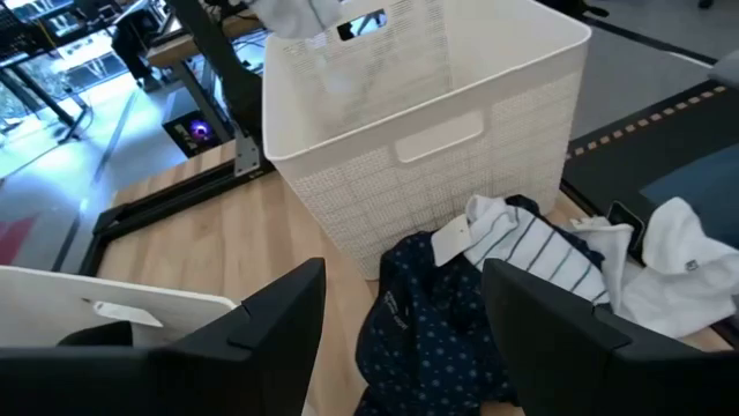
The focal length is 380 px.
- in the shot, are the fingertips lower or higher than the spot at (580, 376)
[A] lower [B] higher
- [B] higher
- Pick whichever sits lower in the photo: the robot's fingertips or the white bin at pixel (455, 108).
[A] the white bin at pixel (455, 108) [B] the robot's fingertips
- [B] the robot's fingertips
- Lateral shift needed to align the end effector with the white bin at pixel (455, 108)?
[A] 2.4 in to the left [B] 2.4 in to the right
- [B] 2.4 in to the right
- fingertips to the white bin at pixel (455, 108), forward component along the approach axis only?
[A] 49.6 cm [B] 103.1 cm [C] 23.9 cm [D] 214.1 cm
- [C] 23.9 cm
